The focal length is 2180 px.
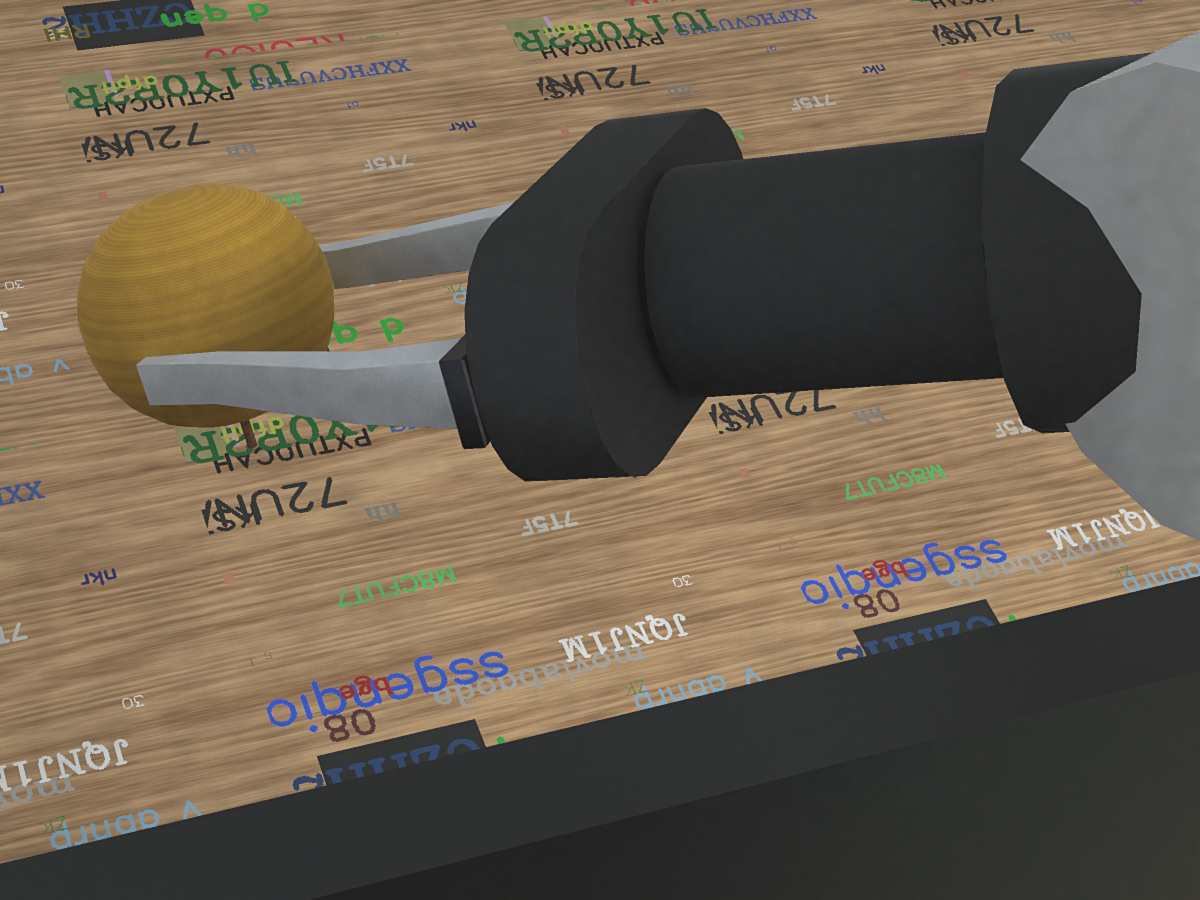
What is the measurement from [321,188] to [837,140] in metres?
0.445

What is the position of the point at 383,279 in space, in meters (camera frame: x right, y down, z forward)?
(-0.056, -0.044, 0.559)

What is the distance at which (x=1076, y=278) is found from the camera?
41.8 cm

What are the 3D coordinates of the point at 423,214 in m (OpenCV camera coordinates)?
(-0.139, -0.186, 1.719)

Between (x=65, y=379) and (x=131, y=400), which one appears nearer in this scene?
(x=131, y=400)

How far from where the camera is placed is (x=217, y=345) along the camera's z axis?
51.2 centimetres

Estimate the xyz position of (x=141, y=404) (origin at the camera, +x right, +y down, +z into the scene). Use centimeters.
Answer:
(-11.1, -1.1, 52.7)

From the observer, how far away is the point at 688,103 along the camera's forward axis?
73.07 inches

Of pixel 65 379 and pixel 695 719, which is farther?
pixel 65 379

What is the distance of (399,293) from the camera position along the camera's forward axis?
1.659m

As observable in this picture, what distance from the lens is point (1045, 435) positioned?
165.8 cm

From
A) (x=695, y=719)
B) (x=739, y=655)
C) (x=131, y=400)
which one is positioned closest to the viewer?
(x=695, y=719)

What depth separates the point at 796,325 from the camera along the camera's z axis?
456 millimetres

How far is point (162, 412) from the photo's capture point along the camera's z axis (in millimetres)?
526

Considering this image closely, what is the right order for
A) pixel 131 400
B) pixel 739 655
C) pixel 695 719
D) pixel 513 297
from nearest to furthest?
1. pixel 695 719
2. pixel 513 297
3. pixel 131 400
4. pixel 739 655

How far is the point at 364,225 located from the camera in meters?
1.702

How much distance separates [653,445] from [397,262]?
4.50 inches

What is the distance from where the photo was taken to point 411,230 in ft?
1.822

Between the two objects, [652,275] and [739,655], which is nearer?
[652,275]

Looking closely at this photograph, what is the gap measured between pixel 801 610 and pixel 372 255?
99.0cm

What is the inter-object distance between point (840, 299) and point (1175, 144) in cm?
8.3

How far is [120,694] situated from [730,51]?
839mm

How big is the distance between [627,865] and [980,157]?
0.533ft
